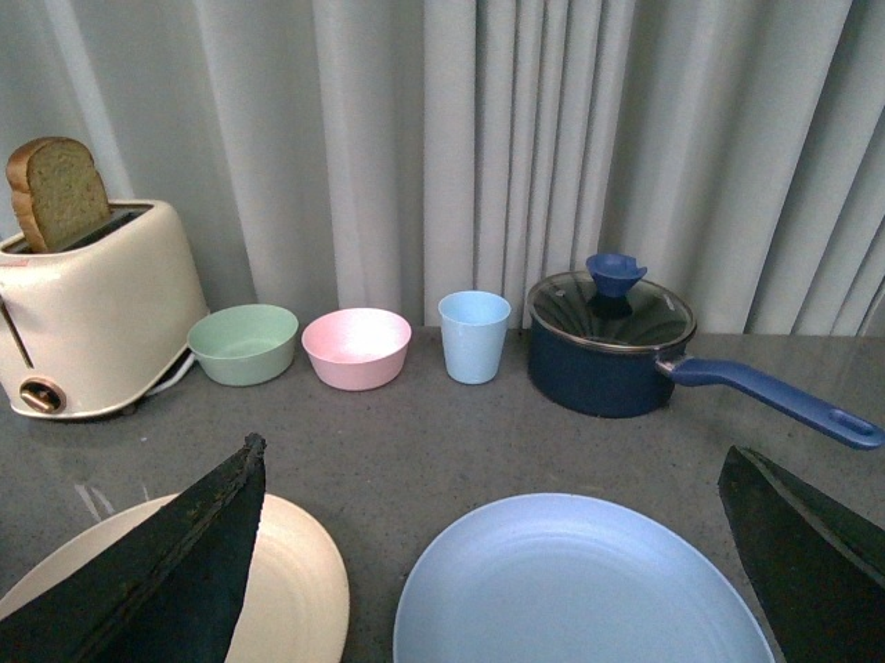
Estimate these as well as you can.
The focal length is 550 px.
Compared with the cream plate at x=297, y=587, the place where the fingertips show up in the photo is higher.
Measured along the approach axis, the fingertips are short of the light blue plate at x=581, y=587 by 16.6 centimeters.
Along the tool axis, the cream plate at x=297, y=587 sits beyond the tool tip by 15.6 centimeters.
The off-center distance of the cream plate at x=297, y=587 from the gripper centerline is 10.5 centimeters to the left.
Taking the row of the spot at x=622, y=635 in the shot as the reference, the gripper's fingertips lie above it.
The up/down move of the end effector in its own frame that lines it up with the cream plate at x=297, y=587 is 25.7 centimeters down.
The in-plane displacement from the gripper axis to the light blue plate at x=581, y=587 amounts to 8.7 centimeters to the right and 27.0 centimeters down.
